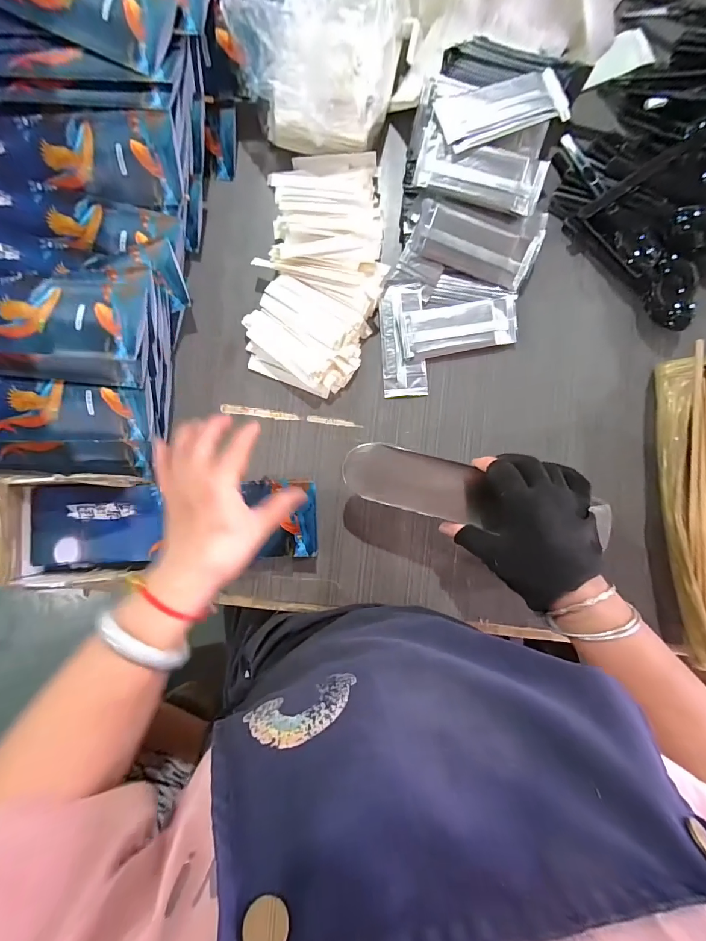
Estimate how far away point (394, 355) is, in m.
0.399
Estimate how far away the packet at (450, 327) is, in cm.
40.0
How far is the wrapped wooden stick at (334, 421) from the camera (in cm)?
40.3
